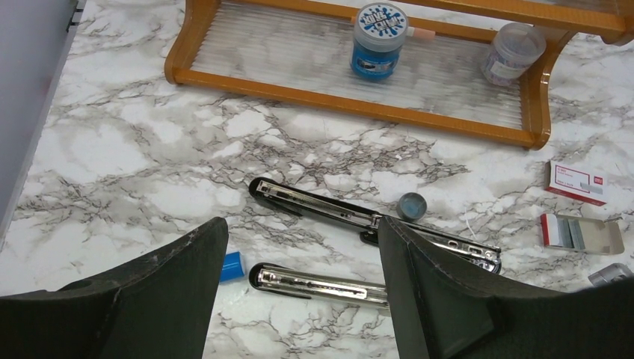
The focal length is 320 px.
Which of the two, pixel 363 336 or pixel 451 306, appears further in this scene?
pixel 363 336

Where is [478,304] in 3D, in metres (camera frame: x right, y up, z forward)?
(0.030, -0.023, 0.061)

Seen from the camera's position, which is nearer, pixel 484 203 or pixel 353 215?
pixel 353 215

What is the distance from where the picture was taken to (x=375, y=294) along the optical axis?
1.066 feet

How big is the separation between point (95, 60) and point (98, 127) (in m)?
0.117

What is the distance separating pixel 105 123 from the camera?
0.421m

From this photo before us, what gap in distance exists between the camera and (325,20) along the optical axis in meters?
0.503

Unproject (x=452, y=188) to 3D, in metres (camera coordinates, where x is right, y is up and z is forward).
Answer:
(0.163, -0.007, 0.398)

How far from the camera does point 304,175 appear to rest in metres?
0.399

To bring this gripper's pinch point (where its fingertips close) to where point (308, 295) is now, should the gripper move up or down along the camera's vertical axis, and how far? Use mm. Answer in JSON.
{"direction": "down", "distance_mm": 94}

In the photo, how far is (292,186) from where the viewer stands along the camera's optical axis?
0.393m

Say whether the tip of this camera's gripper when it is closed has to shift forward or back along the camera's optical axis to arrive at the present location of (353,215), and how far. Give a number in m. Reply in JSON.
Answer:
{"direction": "forward", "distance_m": 0.205}

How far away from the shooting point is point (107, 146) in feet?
1.340

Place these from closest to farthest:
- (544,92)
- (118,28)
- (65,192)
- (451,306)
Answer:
(451,306)
(65,192)
(544,92)
(118,28)

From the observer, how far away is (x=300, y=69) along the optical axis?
0.463m

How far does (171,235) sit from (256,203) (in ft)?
0.333

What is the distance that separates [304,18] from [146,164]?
0.320 metres

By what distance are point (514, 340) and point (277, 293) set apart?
0.313 m

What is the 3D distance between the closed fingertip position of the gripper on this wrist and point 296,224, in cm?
22.9

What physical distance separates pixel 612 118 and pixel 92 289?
0.603 meters

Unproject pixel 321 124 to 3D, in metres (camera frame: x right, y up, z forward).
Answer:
(0.002, 0.077, 0.429)

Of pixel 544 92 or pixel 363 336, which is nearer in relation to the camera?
pixel 363 336

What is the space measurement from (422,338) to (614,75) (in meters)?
0.599

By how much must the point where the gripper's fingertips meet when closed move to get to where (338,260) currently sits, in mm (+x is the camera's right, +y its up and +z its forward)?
(28, -67, 211)

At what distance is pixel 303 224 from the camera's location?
0.375 metres

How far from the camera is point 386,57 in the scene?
15.83 inches

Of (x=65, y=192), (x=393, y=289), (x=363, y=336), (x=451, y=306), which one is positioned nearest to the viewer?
(x=451, y=306)
